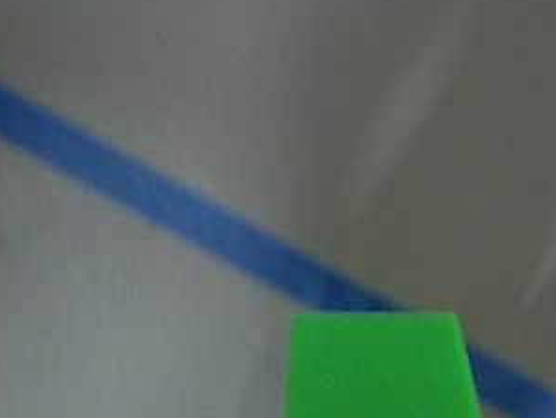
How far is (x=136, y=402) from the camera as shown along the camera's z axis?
19.4 cm

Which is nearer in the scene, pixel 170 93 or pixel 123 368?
pixel 170 93

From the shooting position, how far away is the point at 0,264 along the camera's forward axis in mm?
184

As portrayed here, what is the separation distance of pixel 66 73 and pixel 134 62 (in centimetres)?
1.4

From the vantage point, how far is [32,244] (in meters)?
0.182

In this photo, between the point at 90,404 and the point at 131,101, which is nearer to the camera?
the point at 131,101

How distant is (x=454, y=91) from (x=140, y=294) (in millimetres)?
78

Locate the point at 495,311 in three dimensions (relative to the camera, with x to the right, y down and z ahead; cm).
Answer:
(4.6, 2.2, 18.3)

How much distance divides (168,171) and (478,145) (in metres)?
0.063

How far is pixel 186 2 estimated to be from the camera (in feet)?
0.540

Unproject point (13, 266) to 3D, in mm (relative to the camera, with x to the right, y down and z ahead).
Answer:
(-55, 12, 184)

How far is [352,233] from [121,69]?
0.057m

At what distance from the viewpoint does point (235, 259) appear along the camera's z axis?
0.182m

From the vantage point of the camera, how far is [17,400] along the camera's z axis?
0.639ft

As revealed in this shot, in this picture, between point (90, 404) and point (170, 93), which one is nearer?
point (170, 93)

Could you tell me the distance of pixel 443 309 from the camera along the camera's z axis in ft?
0.602

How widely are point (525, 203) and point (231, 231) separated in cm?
6.1

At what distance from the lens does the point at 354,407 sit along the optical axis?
13.7 cm

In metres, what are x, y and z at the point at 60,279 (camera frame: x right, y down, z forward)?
(-0.046, 0.015, 0.185)

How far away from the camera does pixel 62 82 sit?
0.561 ft

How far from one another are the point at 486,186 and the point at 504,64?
1.00 inches
